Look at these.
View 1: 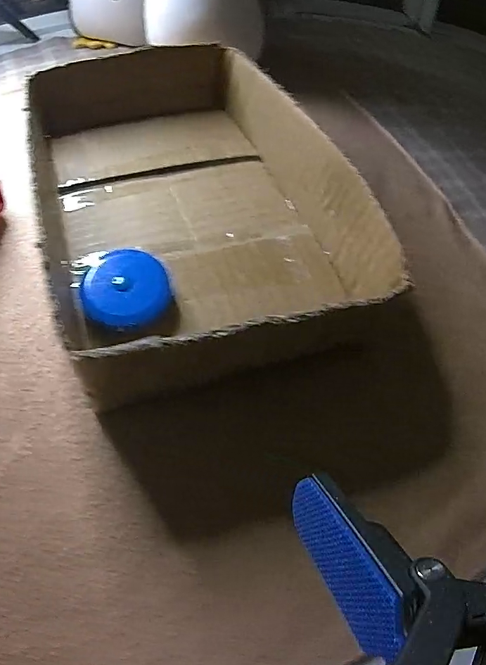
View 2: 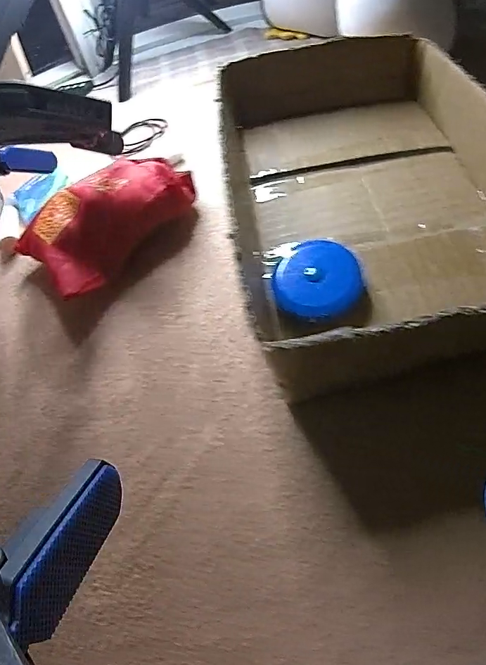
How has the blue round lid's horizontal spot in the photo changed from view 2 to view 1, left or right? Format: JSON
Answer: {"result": "left"}
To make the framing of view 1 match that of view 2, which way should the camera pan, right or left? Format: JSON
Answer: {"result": "left"}
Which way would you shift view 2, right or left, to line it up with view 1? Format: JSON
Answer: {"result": "left"}
